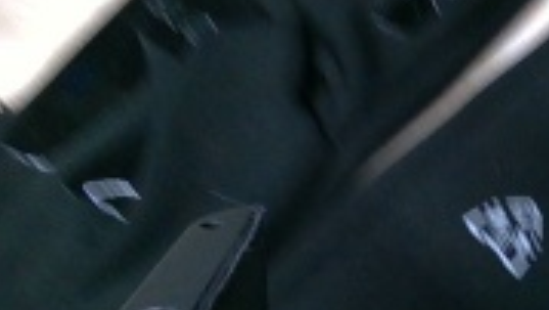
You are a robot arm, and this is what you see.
How far is the surface at column 412, row 185 from me, looking through this camera?

5.6 in

Is the distance from the camera to the surface at column 121, row 283 smaller than the distance from the camera to the small white logo at column 507, row 234?

No

Say how far the small white logo at column 507, row 234 is from the surface at column 314, row 179.

1.9 in

the surface at column 44, row 133 vs the surface at column 314, row 179, which is further away

The surface at column 44, row 133

How much distance separates the camera from the surface at column 323, row 75?

6.5 in

Estimate depth: the surface at column 372, row 231.

5.6 in

From this vantage point, how far off is the surface at column 323, row 188?

6.1 in

